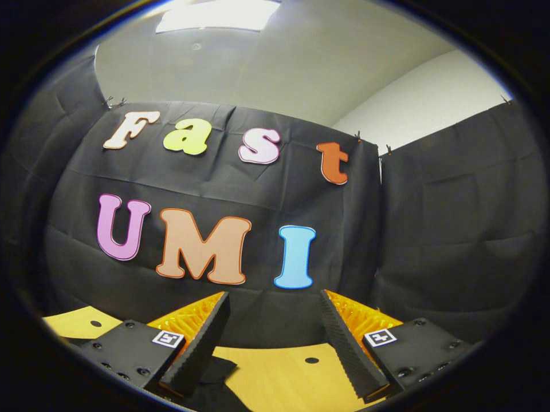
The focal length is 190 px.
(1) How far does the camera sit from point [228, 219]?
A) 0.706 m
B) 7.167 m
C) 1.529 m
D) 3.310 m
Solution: A
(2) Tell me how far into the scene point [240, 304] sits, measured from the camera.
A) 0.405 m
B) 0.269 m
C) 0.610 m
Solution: C
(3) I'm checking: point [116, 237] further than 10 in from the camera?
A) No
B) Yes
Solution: B
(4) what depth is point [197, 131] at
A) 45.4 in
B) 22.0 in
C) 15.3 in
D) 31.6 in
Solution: D
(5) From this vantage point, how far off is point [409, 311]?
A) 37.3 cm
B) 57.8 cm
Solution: B
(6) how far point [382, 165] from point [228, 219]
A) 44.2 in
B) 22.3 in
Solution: A
